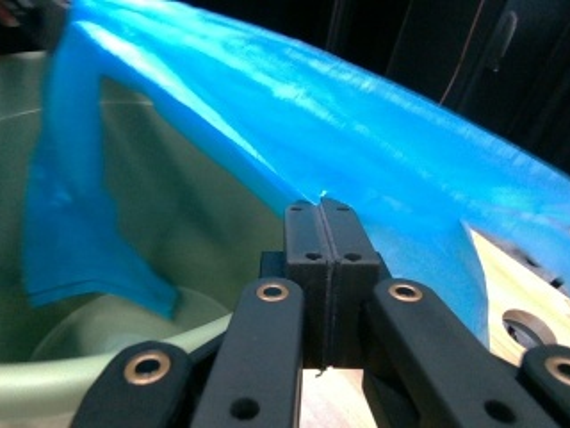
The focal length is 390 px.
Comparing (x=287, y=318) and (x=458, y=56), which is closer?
(x=287, y=318)

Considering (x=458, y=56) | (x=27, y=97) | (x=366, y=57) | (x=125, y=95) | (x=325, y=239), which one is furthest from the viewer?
(x=366, y=57)

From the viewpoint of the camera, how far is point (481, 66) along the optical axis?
4.456 feet

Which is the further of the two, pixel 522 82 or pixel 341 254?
pixel 522 82

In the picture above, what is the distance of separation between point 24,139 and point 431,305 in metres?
0.243

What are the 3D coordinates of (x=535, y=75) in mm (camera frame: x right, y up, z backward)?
(1105, 610, -1718)

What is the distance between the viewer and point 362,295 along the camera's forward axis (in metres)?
0.077

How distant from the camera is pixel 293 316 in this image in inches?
2.47

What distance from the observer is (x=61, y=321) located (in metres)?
0.289

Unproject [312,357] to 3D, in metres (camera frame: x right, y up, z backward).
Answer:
(0.006, -0.029, -0.080)

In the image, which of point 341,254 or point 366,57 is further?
point 366,57

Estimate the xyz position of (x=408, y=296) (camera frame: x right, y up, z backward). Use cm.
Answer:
(2.2, -1.5, -7.1)

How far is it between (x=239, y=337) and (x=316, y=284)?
2.4 cm

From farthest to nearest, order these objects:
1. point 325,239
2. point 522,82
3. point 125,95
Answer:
point 522,82
point 125,95
point 325,239

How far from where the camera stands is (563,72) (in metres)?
1.696

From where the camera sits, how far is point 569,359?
56 mm

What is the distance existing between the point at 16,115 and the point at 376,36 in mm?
1434

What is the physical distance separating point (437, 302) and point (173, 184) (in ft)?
0.778

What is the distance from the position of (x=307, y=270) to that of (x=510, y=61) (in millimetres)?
1746

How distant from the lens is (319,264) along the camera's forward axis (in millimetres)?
77

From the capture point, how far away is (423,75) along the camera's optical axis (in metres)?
1.416

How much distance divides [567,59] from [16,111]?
81.96 inches

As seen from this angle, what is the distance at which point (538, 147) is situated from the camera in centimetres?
189.0
